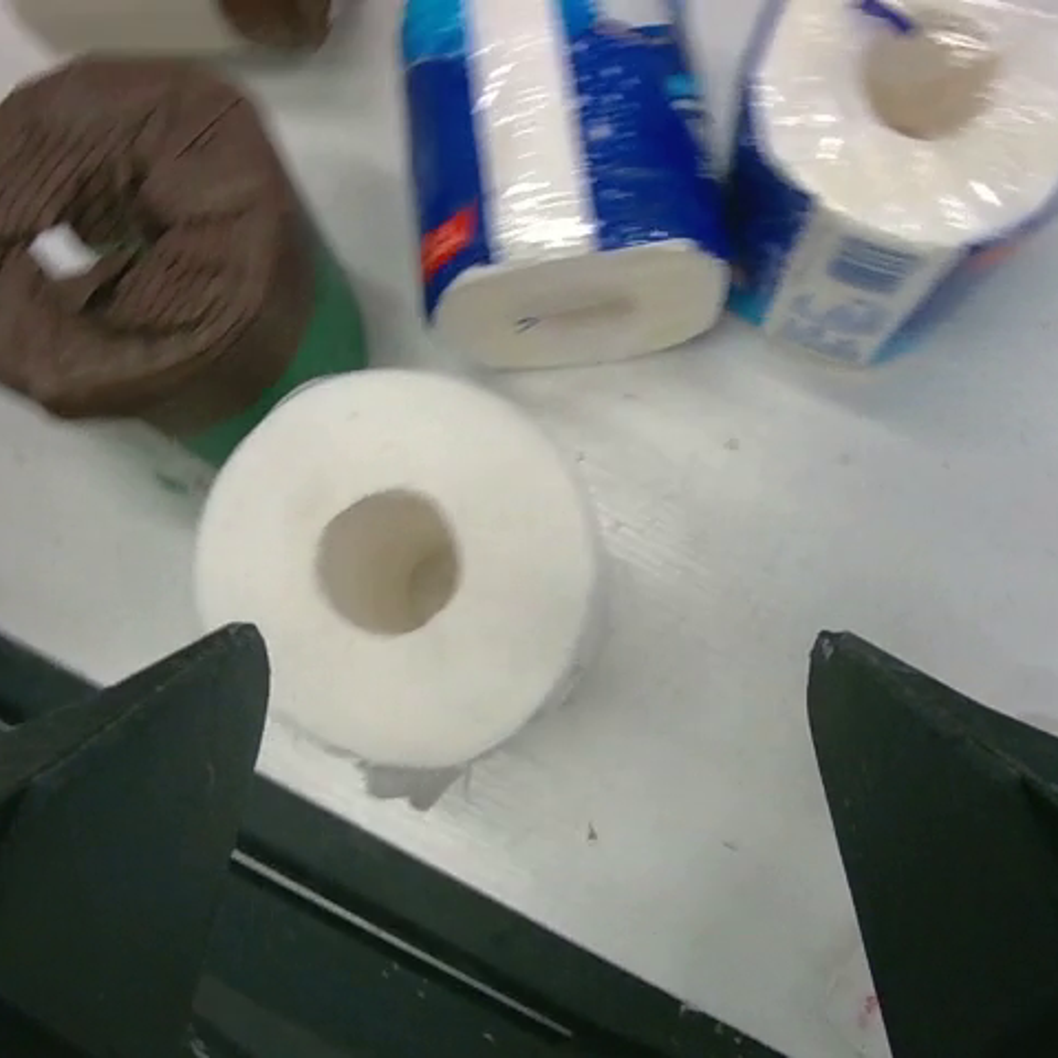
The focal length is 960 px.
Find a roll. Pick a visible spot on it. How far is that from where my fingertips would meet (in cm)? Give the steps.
Where the fingertips would meet: at (535, 645), depth: about 14.9 cm
Roll: at (395, 523), depth: about 26.5 cm
Ahead = object depth - fingertip depth = 26.5 - 14.9 = 11.6 cm
Right of the fingertips: about -4.1 cm
Down from the fingertips: about -1.9 cm
Straight-line distance = sqrt(ahead^2 + right^2 + down^2) = sqrt(11.6^2 + (-4.1)^2 + (-1.9)^2) = 12.4 cm
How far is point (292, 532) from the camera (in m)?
0.262
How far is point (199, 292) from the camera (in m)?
0.269
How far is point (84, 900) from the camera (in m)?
0.091
